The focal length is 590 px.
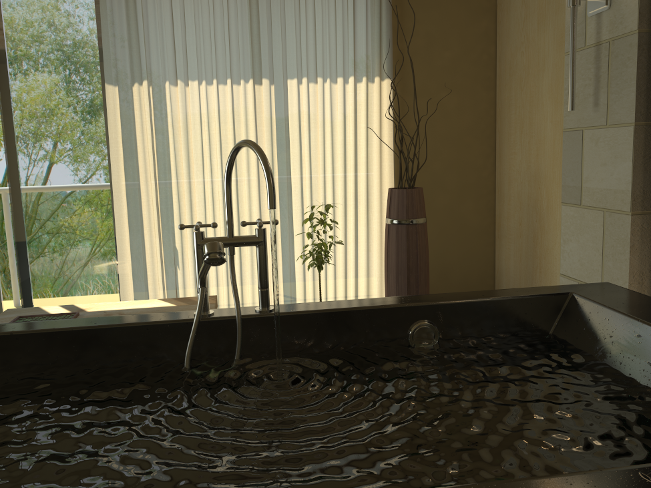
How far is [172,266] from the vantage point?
12.1 ft

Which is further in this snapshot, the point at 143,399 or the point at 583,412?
the point at 143,399

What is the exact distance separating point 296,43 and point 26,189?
1912mm

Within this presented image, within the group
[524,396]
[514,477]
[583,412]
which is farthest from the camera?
[524,396]

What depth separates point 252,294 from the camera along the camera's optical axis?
379 centimetres

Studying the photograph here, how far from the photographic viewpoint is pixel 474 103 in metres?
3.85

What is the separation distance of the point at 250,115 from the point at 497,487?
3154mm

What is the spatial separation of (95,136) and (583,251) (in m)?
2.90

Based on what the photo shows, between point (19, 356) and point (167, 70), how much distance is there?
241 centimetres

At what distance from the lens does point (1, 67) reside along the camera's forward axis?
3.57 m

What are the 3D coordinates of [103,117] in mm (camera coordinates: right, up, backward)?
(-1387, 794, -3696)

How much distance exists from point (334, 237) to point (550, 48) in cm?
165

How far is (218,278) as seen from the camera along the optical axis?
3.73 meters

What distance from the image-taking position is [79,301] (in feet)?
12.6

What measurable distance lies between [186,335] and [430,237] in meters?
2.62

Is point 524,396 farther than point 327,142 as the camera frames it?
No

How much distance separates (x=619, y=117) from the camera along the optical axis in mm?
2112

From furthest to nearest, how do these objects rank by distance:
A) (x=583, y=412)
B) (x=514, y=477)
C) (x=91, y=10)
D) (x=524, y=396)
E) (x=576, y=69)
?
(x=91, y=10)
(x=576, y=69)
(x=524, y=396)
(x=583, y=412)
(x=514, y=477)

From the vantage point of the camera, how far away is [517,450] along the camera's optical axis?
105 cm

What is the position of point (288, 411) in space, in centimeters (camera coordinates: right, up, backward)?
(-8, -35, -124)

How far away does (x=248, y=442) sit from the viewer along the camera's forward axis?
1.12 metres

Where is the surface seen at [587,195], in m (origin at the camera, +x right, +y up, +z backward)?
(1.03, 0.19, -2.34)
